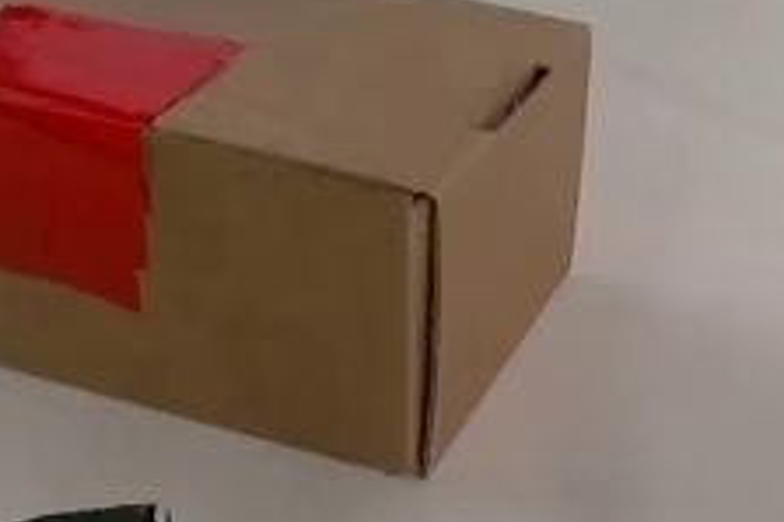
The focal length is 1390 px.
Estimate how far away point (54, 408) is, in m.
0.267
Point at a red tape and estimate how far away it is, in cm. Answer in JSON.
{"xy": [22, 120], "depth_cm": 22.8}
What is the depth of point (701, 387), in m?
0.296
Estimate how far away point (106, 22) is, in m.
0.256
